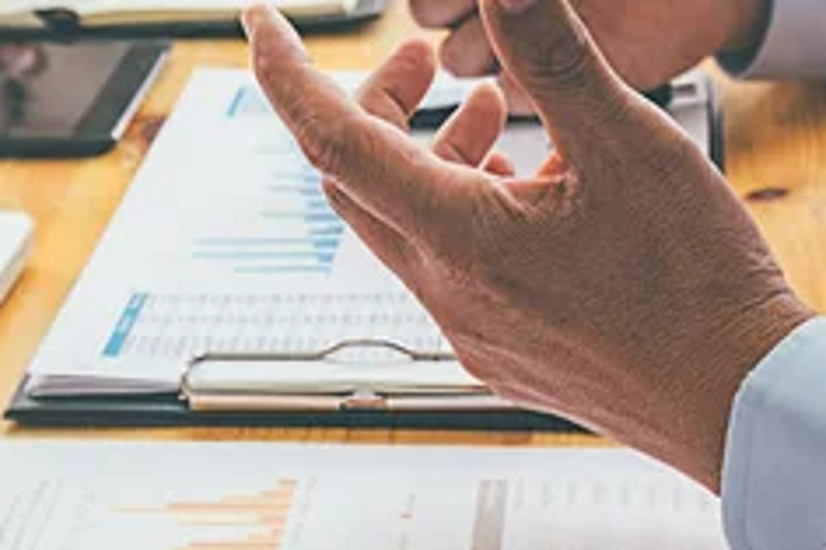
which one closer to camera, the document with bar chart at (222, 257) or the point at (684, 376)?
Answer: The point at (684, 376).
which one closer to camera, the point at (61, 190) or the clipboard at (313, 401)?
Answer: The clipboard at (313, 401).
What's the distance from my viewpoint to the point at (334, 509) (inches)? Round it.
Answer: Roughly 37 in.
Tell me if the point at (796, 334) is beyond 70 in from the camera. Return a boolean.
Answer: False
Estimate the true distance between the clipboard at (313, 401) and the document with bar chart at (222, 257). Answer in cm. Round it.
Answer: Roughly 11 cm.
